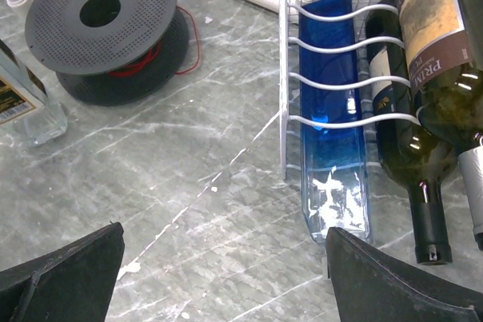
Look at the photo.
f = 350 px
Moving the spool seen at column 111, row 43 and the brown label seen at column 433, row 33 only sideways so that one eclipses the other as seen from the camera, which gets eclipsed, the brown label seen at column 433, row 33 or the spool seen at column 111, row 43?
the spool
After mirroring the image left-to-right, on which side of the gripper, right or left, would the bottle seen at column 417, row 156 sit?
left
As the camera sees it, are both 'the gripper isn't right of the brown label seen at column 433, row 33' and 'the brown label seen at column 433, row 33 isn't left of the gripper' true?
yes
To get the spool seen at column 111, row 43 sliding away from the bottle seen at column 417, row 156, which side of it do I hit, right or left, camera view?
right
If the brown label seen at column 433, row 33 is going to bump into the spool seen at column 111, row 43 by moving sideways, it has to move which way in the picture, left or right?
left
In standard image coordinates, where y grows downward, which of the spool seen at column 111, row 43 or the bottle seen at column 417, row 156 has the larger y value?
the bottle
